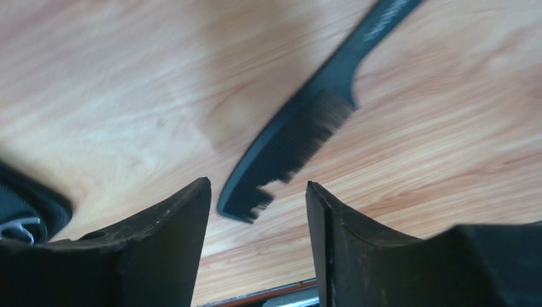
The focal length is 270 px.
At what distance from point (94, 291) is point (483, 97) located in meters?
0.189

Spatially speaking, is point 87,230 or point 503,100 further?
point 87,230

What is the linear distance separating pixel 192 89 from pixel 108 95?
0.045m

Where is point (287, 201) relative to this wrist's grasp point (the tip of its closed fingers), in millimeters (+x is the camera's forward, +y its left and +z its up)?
(41, -20, -17)

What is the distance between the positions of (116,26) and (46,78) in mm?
50

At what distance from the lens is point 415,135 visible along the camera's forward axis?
16.2 centimetres

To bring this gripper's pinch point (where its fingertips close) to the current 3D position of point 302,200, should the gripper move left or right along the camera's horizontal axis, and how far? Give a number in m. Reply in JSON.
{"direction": "right", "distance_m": 0.030}

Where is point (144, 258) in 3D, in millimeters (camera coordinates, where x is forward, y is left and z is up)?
(72, 33, -28)

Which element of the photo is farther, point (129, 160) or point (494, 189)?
point (494, 189)

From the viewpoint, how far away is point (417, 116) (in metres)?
0.155

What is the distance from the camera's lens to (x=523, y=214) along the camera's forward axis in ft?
0.669

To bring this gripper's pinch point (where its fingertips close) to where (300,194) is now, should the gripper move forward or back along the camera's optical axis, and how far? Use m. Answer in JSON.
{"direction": "forward", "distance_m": 0.038}

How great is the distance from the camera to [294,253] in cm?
22.5

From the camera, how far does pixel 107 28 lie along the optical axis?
125 mm

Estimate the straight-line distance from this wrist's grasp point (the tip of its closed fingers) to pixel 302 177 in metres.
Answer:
0.041

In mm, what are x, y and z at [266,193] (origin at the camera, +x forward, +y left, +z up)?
(186, 1, -28)

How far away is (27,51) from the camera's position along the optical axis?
0.130 m

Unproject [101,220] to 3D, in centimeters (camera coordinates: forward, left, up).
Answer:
(19.7, 12.1, -5.0)

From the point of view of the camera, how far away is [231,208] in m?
0.193

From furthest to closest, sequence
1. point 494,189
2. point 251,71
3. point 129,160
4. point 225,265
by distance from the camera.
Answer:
point 225,265 > point 494,189 > point 129,160 > point 251,71

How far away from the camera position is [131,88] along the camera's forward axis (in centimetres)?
14.2

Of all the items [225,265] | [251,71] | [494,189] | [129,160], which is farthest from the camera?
[225,265]

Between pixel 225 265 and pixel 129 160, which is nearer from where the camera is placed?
pixel 129 160

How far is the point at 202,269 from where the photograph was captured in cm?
23.5

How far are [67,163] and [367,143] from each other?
0.605ft

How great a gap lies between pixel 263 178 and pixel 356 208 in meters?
0.073

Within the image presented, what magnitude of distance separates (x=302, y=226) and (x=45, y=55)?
0.604 ft
